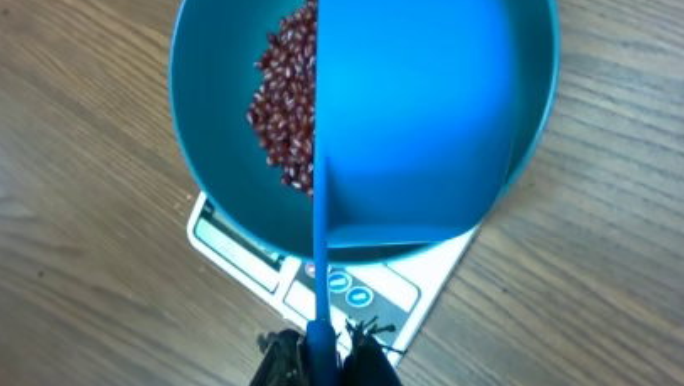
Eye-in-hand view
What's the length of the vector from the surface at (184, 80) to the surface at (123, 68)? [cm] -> roughly 16 cm
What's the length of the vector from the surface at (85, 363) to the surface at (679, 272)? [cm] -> roughly 38 cm
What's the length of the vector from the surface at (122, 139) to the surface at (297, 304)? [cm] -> roughly 18 cm
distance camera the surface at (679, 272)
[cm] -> roughly 27 cm
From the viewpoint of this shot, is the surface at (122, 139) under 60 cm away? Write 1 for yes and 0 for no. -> 1
